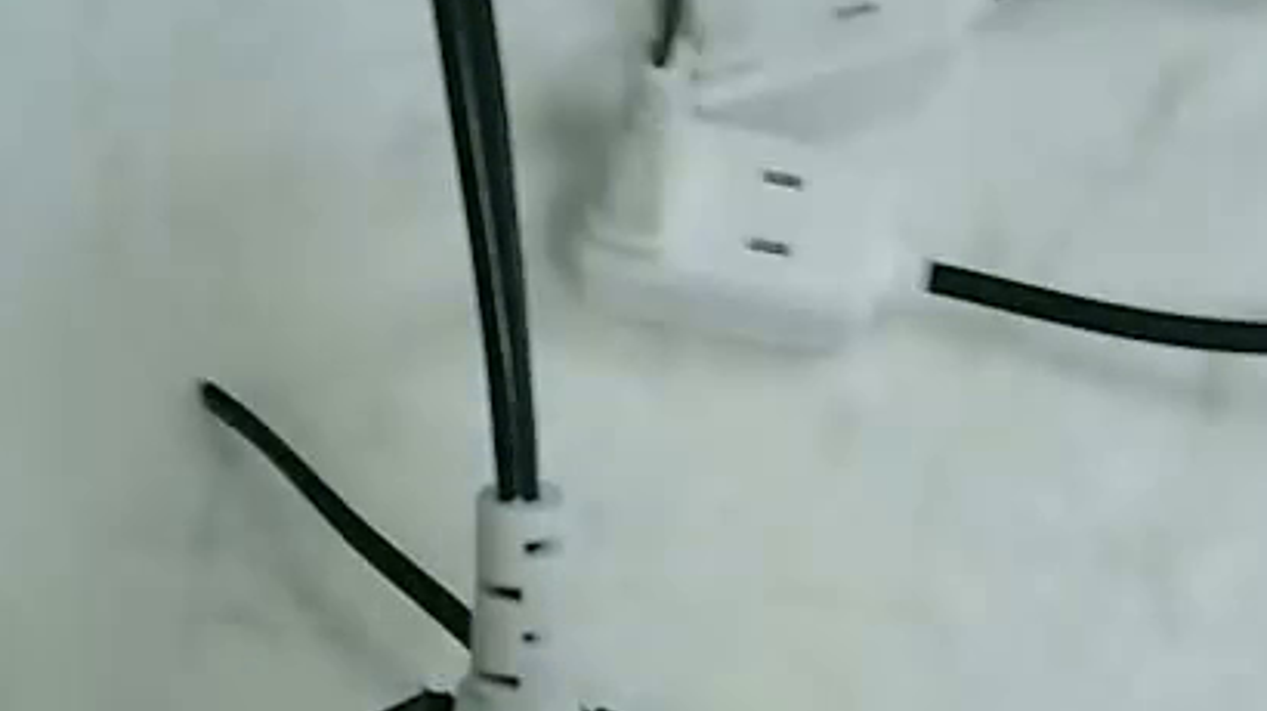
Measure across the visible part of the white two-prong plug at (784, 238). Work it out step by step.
True size ≈ 5.4 cm
Endpoints: (609, 175), (905, 283)
Apparent size = √((905 − 609)² + (283 − 175)²) = 315 px
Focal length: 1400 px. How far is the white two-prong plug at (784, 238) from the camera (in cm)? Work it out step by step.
Depth = focal length × true size ÷ apparent size = 1400 × 5.4 ÷ 315 = 24.0 cm
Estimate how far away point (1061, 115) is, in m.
0.245
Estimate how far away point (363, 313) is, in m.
0.257
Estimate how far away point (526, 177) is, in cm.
25.8
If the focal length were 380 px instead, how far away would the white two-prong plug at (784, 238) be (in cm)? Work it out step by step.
Depth = focal length × true size ÷ apparent size = 380 × 5.4 ÷ 315 = 6.5 cm
